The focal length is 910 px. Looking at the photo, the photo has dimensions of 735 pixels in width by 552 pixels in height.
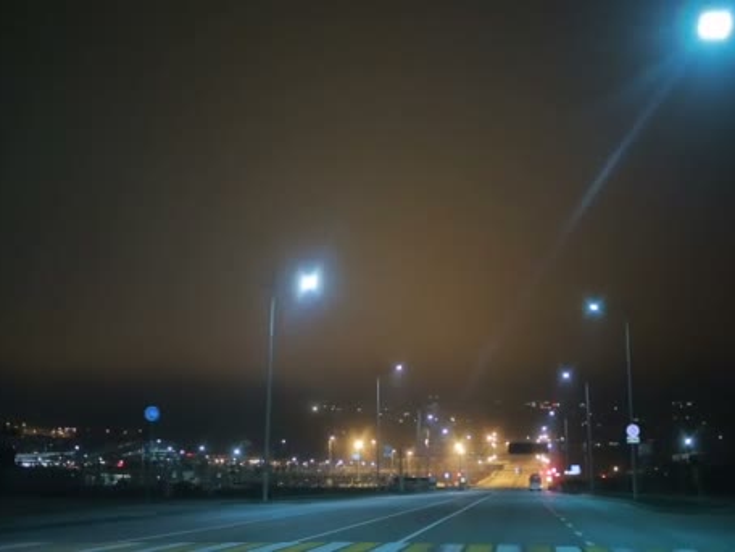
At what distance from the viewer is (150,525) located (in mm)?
28515

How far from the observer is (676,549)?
1992 centimetres

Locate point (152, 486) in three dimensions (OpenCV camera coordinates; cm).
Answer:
(-1161, 1135, 4904)

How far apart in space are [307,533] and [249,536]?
1.95 meters

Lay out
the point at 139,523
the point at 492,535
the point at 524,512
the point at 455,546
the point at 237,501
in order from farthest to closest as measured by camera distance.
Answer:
the point at 237,501
the point at 524,512
the point at 139,523
the point at 492,535
the point at 455,546

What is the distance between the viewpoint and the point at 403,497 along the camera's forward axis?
213 ft

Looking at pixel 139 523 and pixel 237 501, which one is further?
pixel 237 501

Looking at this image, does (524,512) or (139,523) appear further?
(524,512)

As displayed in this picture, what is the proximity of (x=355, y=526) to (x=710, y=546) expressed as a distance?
35.7 feet

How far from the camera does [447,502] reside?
5140 centimetres

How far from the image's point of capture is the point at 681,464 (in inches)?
2855

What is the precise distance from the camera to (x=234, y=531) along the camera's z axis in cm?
2542

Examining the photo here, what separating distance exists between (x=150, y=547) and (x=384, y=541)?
5.65 m

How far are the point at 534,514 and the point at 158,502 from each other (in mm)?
17252

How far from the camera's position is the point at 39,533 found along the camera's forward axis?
24408 millimetres

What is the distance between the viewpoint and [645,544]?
21.5m

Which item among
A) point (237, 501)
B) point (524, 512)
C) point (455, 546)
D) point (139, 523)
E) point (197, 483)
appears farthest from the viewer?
point (197, 483)

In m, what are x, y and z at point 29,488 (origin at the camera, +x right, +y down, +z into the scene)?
(-17.46, 10.97, 47.06)

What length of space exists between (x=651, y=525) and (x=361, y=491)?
4859cm

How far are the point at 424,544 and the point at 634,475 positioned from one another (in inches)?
1505

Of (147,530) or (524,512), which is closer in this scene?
(147,530)

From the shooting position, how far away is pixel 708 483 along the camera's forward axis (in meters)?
69.8

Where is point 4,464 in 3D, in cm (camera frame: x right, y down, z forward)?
(-2302, 1190, 5765)
